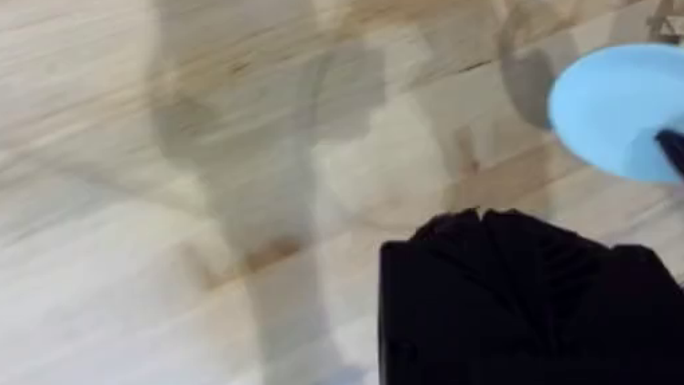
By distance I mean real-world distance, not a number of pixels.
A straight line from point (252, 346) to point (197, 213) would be thirteen centimetres long.
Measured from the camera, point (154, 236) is thirty-four centimetres away.
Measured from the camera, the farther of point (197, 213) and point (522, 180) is point (522, 180).
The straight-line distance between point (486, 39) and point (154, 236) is twenty-eight centimetres.
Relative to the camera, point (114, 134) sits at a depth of thirty centimetres.
